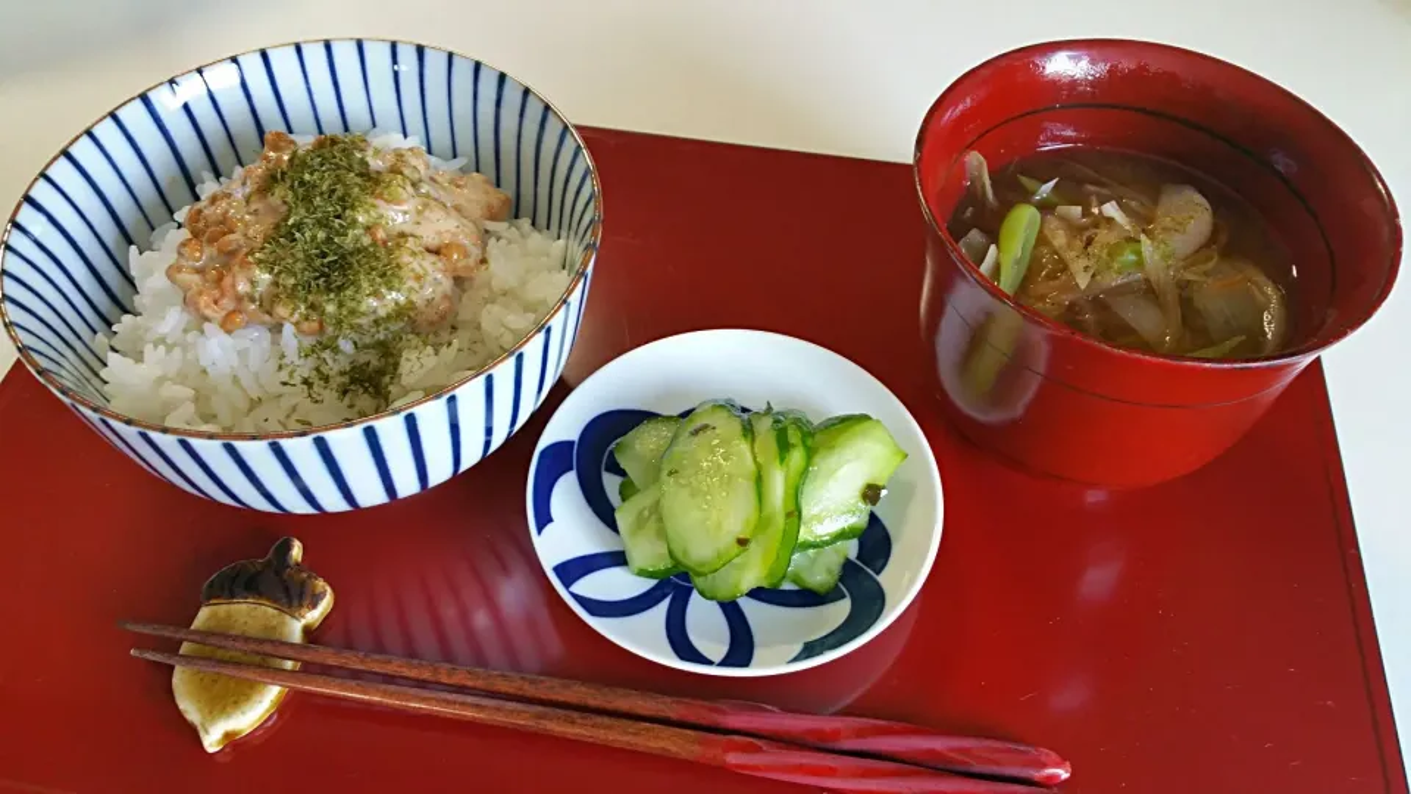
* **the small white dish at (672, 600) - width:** 0.093 meters
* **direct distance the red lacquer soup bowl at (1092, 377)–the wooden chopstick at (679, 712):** 0.109 meters
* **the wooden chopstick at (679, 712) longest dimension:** 0.197 meters
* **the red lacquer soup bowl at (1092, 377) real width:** 0.106 meters
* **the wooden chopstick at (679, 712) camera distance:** 0.306 meters
